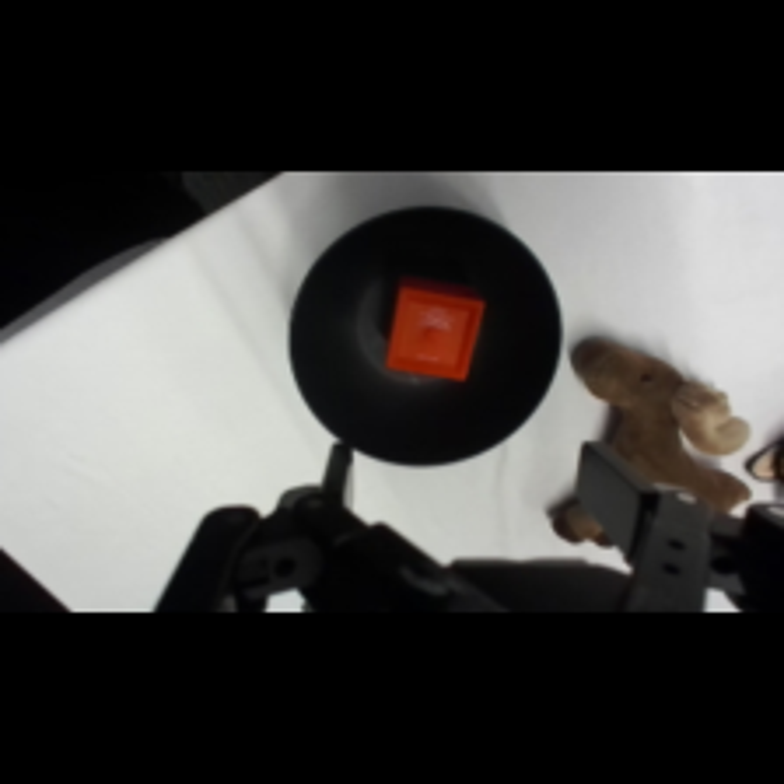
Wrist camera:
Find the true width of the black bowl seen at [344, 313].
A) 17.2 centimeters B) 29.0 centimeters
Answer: A
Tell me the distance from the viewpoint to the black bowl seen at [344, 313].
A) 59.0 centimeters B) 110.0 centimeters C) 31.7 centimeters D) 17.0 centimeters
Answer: C
